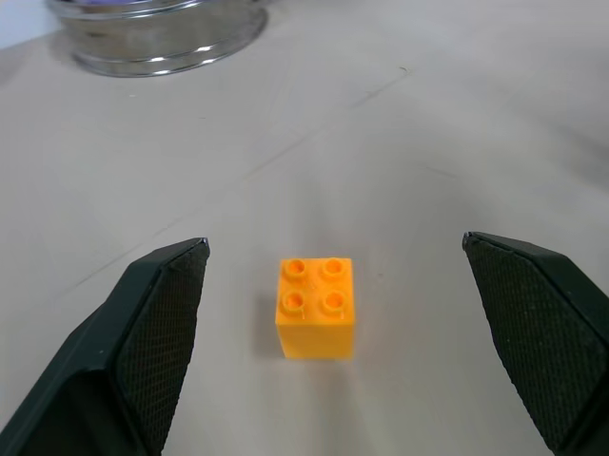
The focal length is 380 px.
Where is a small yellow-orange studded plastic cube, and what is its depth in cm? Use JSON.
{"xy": [316, 306], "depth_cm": 14.7}
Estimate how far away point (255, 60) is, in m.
0.360
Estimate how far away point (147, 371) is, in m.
0.064
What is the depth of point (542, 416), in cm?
6.9
